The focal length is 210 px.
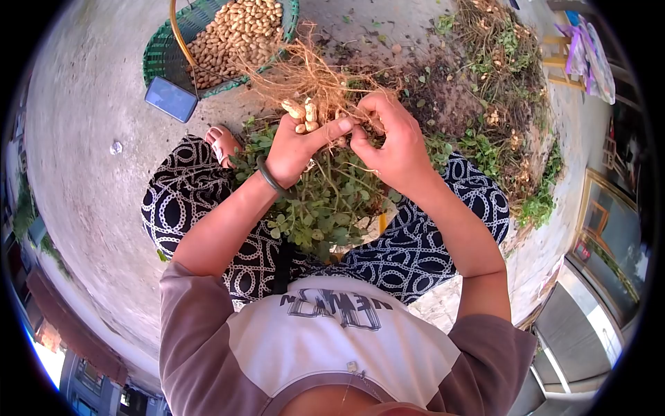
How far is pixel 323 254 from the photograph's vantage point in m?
0.479

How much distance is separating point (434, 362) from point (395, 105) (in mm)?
283

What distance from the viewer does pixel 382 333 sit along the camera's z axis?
0.219m

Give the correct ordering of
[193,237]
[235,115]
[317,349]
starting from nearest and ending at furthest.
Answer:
[317,349] < [193,237] < [235,115]

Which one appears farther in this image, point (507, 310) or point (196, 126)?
point (196, 126)

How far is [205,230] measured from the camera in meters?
0.250

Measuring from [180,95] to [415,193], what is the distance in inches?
22.01

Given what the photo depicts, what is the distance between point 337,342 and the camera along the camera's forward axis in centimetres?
20.4

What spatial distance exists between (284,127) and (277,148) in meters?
0.027

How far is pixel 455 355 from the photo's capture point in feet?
0.546

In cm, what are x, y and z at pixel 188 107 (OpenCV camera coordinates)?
(-35.4, -24.2, 40.8)

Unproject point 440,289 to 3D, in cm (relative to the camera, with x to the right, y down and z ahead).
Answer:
(75.3, 58.5, 122.8)

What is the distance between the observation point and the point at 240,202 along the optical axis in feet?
0.821

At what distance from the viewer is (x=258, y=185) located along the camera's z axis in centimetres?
24.5

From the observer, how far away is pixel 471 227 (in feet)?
0.805

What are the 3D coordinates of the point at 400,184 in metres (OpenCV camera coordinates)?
(0.082, -0.022, 0.235)

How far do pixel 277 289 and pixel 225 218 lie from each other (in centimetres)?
20.7

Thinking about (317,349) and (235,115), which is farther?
(235,115)

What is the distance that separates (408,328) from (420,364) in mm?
56

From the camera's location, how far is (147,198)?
0.818 feet

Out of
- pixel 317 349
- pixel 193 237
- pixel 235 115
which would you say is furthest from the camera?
pixel 235 115

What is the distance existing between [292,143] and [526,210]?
1.202m
